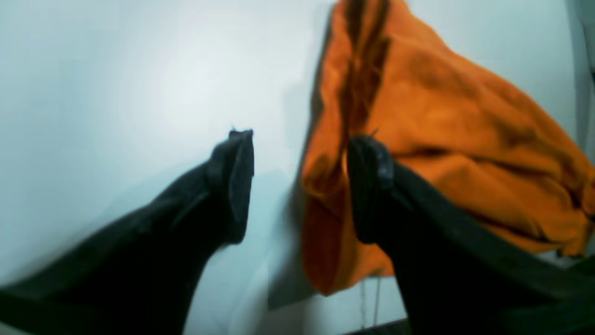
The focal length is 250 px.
Question: Say which is nearer to the lens: pixel 326,104 or pixel 174,120. Answer in a sentence.
Answer: Pixel 174,120 sits closer.

Question: Say which is nearer to the lens: pixel 365,284 or pixel 57,206. Answer in a sentence.
Answer: Pixel 57,206 sits closer.

Question: Say which is nearer to the lens: pixel 297,185 or pixel 193,54. Answer in a sentence.
Answer: Pixel 193,54 sits closer.

Question: From the camera, how far is pixel 459,49? Answer in m. Tell me briefly.
Answer: Roughly 0.212 metres.

Question: How far is it from pixel 57,206 over to pixel 174,120? Answer in m. Tell me briefly.
Answer: approx 0.053 metres

Question: Estimate the distance that separates pixel 297,185 and pixel 365,284. Answer in m. Tell me briefly.
Answer: roughly 0.080 metres

Question: What is the Euclidean distance between pixel 193,54 and pixel 326,104? Answer in m. Tell me briefly.
Answer: Just about 0.071 metres.

